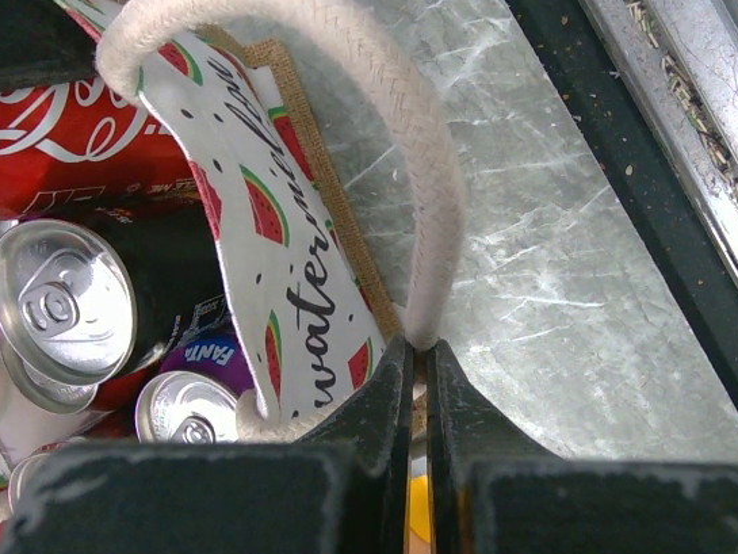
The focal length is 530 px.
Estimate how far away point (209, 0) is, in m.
0.100
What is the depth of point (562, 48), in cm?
25.8
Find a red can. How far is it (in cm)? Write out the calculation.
Pixel: (73, 145)
Edges: (78, 82), (95, 198)
Size in the image = √((95 − 78)² + (198 − 82)²) = 117 px
Physical size ≈ 3.8 cm
Distance = focal length × physical size ÷ size in the image = 530 × 3.8 ÷ 117 = 17.2 cm
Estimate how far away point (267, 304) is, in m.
0.163
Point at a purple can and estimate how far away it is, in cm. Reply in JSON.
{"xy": [188, 402], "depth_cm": 19.7}
